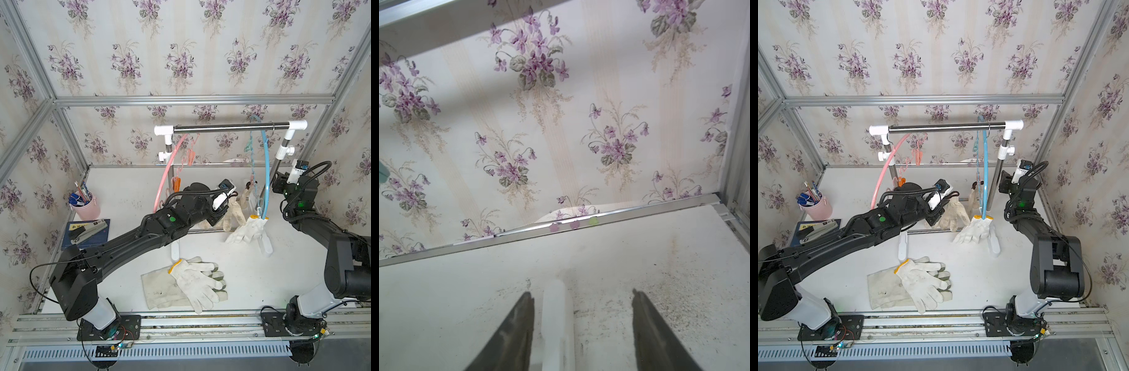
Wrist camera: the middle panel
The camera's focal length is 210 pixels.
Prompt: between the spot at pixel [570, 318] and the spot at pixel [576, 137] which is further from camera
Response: The spot at pixel [576, 137]

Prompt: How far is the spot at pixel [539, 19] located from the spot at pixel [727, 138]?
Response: 15.4 inches

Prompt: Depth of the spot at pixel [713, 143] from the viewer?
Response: 15.6 inches

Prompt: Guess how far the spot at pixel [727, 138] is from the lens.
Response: 15.0 inches

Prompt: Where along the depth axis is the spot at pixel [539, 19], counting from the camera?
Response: 12.5 inches

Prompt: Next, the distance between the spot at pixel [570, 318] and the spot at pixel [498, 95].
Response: 14.2 inches

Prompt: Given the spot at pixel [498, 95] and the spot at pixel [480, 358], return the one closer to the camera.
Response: The spot at pixel [480, 358]

